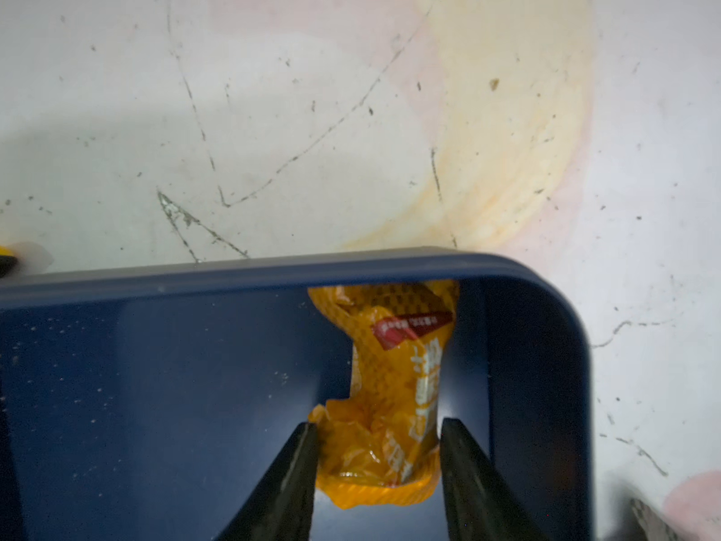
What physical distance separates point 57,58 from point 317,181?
0.100 meters

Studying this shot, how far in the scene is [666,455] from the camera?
126 millimetres

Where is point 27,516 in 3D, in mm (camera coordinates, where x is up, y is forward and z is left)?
(-89, 126, 129)

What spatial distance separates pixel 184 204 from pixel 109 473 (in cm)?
10.2

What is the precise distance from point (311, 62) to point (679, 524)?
239 millimetres

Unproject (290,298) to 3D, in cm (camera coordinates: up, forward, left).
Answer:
(-1.0, 11.7, 2.6)

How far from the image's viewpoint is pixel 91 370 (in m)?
0.121

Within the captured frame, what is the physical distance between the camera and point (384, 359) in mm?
100

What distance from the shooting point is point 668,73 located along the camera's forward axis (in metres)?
0.111

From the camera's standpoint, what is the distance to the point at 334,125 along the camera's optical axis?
0.375ft

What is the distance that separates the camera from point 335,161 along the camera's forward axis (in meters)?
0.115

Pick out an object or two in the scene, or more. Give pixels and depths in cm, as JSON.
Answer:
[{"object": "orange packet", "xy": [388, 397], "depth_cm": 10.1}, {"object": "box", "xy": [158, 375], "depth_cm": 12.1}]

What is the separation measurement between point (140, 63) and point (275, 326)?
0.102 meters

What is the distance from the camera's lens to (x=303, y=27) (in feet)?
0.365

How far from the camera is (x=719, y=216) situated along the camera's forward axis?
4.58 inches
